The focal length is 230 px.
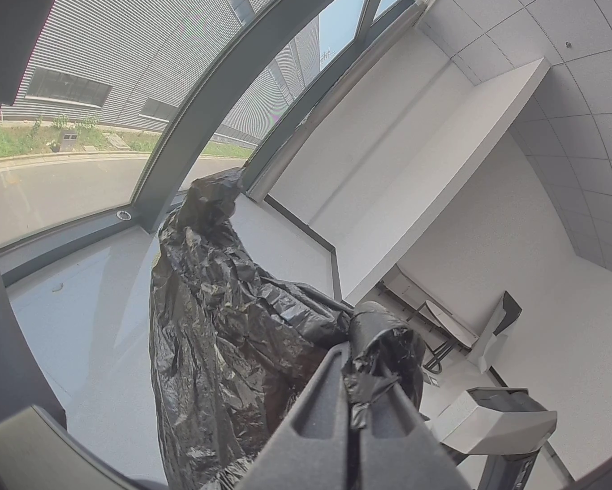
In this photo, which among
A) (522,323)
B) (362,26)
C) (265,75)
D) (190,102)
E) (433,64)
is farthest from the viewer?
(522,323)

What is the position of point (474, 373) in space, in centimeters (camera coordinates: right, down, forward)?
(242.4, 200.9, 267.0)

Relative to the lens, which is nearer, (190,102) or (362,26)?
(190,102)

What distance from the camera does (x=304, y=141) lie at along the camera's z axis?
2.324 meters

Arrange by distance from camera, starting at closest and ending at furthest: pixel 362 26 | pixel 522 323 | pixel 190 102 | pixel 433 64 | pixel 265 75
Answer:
pixel 190 102
pixel 265 75
pixel 362 26
pixel 433 64
pixel 522 323

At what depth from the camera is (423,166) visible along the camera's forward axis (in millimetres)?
2086

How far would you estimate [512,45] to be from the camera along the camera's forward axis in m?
1.161

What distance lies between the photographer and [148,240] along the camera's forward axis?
104.9 cm

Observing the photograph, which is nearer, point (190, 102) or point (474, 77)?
point (190, 102)

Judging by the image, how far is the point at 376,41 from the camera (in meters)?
1.778

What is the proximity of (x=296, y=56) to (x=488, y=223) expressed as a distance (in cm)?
299.9

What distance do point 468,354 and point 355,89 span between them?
420.6 centimetres

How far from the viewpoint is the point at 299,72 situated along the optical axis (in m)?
1.623

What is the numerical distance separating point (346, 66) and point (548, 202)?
141.21 inches

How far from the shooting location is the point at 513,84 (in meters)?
1.271

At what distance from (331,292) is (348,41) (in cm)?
250.5

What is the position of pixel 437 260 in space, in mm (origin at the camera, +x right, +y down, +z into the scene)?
(1672, 219, 2685)

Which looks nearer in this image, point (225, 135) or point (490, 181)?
point (225, 135)

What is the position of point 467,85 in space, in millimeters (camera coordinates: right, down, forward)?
(2030, -2071, 2115)

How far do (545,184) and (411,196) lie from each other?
103.21 inches

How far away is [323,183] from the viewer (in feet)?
8.764

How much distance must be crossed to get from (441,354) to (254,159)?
2.824 meters

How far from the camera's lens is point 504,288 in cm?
274.6
